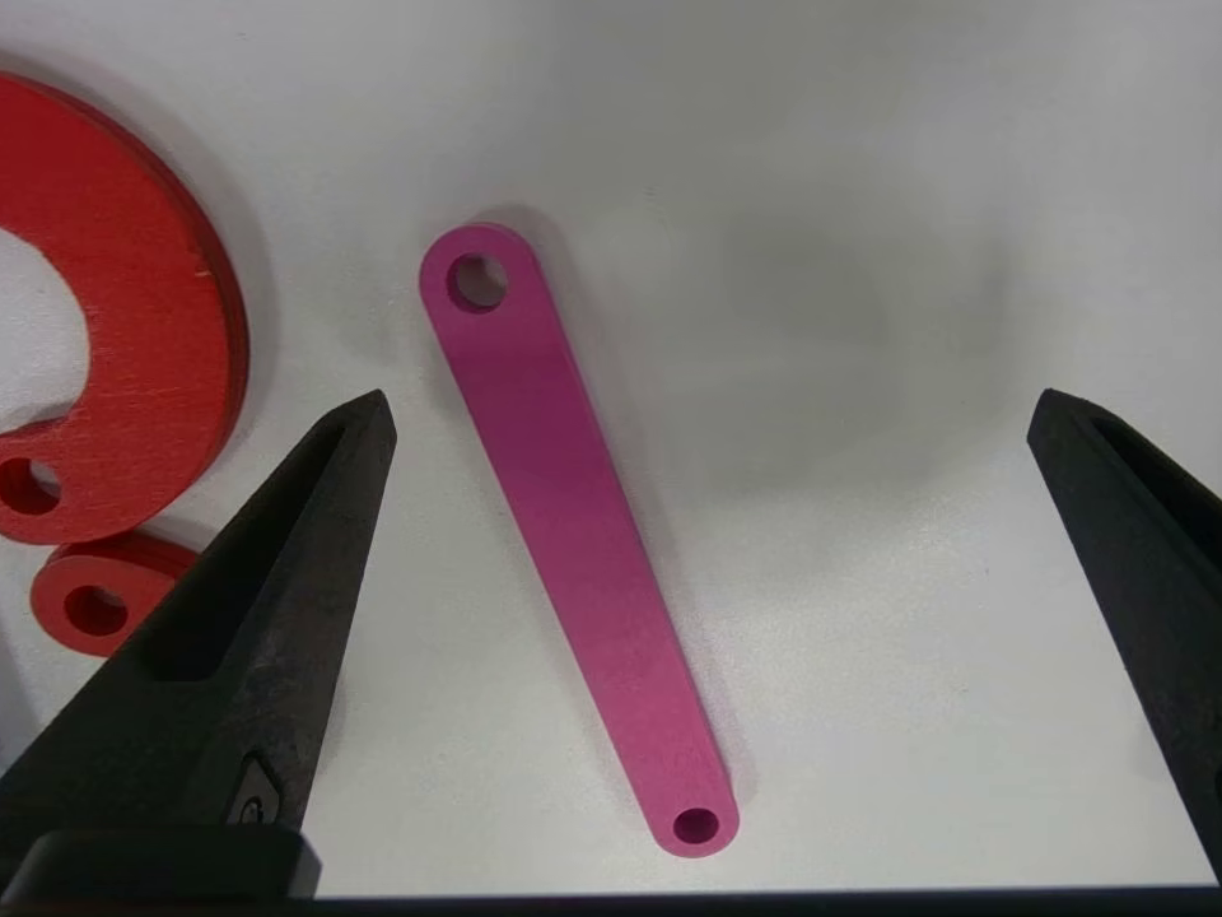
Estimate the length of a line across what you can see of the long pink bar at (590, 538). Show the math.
Real size ≈ 1.8 cm
Edge pixels: (534, 561), (633, 521)
Size in the image = √((633 - 534)² + (561 - 521)²) = 107 px
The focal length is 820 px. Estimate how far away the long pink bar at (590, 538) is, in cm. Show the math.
Depth = focal length × real size / size in the image = 820 × 1.8 / 107 = 13.8 cm
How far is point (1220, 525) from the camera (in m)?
0.09
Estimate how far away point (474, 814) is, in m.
0.16
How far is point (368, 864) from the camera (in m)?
0.17
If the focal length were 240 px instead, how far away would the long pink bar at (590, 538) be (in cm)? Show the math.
Depth = focal length × real size / size in the image = 240 × 1.8 / 107 = 4.0 cm
